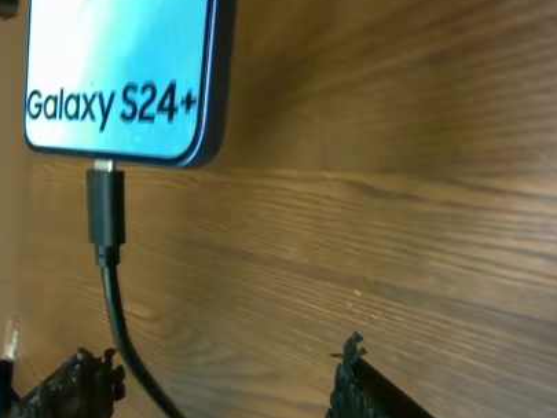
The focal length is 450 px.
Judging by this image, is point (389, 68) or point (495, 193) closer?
point (495, 193)

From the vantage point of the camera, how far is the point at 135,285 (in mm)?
516

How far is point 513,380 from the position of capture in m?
0.256

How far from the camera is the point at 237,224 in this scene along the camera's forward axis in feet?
1.338

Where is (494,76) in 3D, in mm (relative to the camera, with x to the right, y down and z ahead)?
(124, -77, 275)

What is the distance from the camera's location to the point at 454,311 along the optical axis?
0.279 metres

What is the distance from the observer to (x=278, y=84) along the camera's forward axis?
387mm

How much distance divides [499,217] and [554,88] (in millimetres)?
74

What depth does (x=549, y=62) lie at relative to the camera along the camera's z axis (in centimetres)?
25.8

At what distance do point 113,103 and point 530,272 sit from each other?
0.783 ft

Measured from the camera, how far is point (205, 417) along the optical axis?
0.417 meters

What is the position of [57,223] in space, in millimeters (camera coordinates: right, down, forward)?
(-361, 24, 690)

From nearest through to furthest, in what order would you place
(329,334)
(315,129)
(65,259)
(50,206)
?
1. (329,334)
2. (315,129)
3. (65,259)
4. (50,206)

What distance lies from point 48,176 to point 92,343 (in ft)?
1.034

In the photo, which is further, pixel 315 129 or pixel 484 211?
pixel 315 129

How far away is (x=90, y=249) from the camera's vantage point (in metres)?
0.602

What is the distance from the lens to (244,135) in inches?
16.18

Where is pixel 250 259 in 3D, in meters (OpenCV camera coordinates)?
(-0.025, 0.044, 0.394)

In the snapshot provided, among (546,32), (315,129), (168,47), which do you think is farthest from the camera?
(315,129)

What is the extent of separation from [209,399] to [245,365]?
62mm

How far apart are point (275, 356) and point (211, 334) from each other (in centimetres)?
8.3

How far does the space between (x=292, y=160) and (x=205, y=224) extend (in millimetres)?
121

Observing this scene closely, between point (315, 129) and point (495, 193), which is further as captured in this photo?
point (315, 129)
